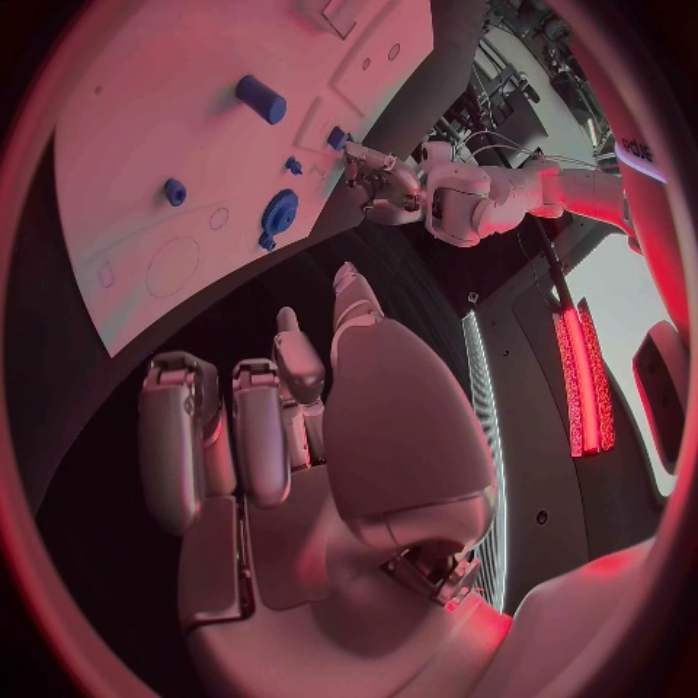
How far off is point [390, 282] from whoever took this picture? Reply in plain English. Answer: In camera coordinates, point [390, 282] has a depth of 1.49 m.
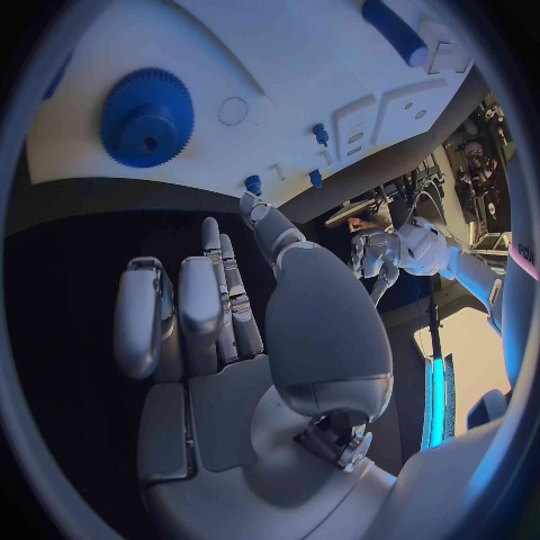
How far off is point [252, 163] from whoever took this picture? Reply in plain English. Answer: In camera coordinates, point [252, 163] has a depth of 0.17 m.
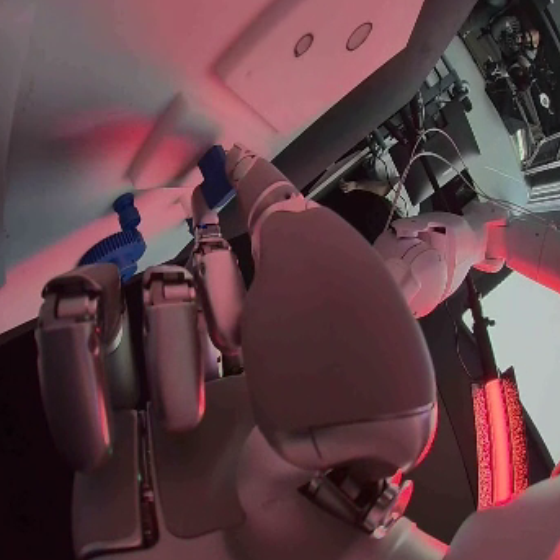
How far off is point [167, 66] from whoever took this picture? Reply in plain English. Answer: In camera coordinates, point [167, 66] has a depth of 0.06 m.
